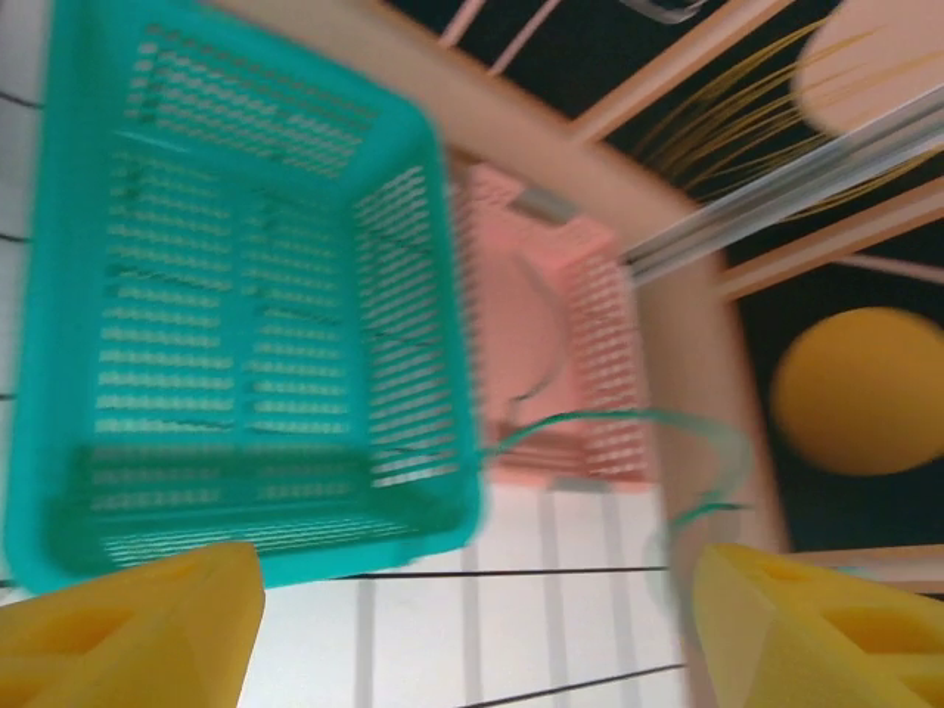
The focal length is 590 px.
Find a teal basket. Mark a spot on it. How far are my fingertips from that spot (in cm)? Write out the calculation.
Where the fingertips would meet: at (478, 569), depth ≈ 9.4 cm
Teal basket: at (244, 369), depth ≈ 42.2 cm
Forward = object depth − fingertip depth = 42.2 − 9.4 = 32.8 cm
Right of the fingertips ≈ -16.5 cm
Down from the fingertips ≈ -2.5 cm
Total distance = √(forward² + right² + down²) = √(32.8² + (-16.5)² + (-2.5)²) = 36.8 cm
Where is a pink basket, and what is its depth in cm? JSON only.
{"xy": [552, 309], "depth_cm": 67.2}
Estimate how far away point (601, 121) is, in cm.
60.8
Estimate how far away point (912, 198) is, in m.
0.608
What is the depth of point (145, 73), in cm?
38.8
